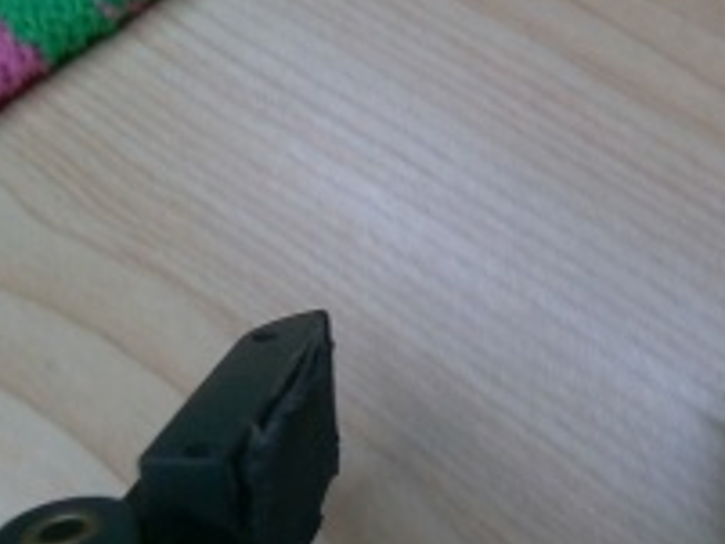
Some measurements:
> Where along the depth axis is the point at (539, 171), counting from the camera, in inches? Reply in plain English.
The camera is 5.1 in from the point at (539, 171).
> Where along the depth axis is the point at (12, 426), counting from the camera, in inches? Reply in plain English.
The camera is 4.9 in from the point at (12, 426).
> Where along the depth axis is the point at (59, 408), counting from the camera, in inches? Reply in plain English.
The camera is 4.9 in from the point at (59, 408).
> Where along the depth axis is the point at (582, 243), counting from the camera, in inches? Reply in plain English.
The camera is 4.8 in from the point at (582, 243).
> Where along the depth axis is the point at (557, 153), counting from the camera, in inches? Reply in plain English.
The camera is 5.1 in from the point at (557, 153).
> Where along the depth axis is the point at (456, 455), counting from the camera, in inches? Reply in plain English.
The camera is 4.3 in from the point at (456, 455).
